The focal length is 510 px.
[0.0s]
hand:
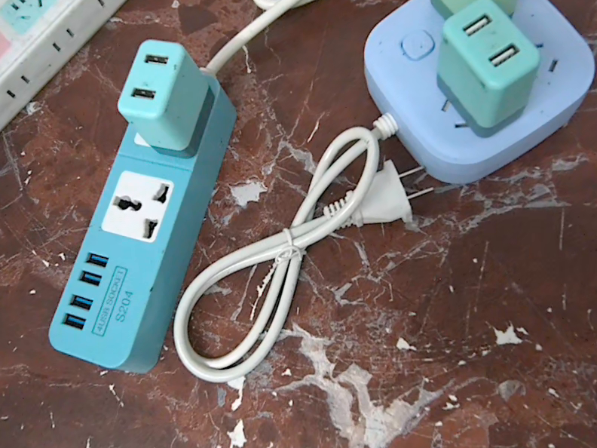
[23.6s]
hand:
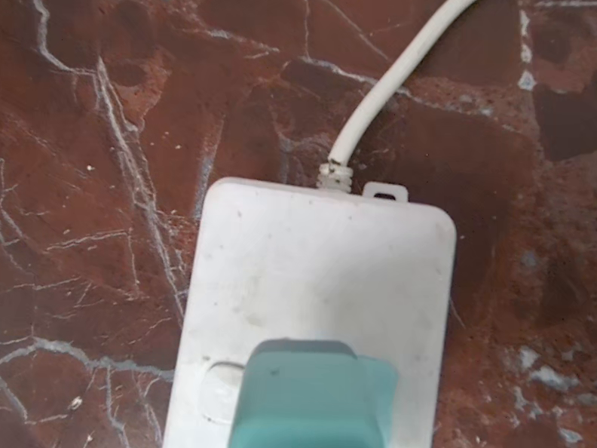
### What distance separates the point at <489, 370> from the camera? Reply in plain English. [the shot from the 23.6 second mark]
The image puts the point at <489, 370> at a depth of 17.3 cm.

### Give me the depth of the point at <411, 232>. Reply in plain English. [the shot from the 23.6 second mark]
Along the camera's viewing axis, the point at <411, 232> is 15.2 cm out.

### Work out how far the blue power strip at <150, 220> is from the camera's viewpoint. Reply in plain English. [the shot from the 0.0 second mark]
From where the picture was taken, the blue power strip at <150, 220> is about 27.6 cm away.

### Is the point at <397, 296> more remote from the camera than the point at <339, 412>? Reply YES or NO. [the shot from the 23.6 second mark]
YES

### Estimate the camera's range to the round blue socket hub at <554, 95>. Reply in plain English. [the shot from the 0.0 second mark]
The camera sees the round blue socket hub at <554, 95> at a depth of 25.3 cm.

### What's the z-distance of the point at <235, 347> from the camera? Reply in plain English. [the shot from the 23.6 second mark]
The distance from the camera to the point at <235, 347> is 15.5 cm.

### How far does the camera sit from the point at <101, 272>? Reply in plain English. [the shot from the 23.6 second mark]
The estimated depth of the point at <101, 272> from the camera is 19.8 cm.

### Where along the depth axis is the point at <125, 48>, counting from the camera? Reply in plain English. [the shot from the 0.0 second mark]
Measured from the camera, the point at <125, 48> is 35.4 cm away.

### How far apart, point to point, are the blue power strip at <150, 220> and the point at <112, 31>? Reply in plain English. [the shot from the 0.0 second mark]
The blue power strip at <150, 220> and the point at <112, 31> are 16.1 cm apart.

